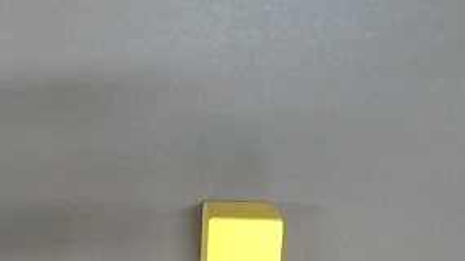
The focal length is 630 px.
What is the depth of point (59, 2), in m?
0.434
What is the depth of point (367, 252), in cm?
46.6
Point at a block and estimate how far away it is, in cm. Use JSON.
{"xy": [242, 248], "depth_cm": 41.7}
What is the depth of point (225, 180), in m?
0.457
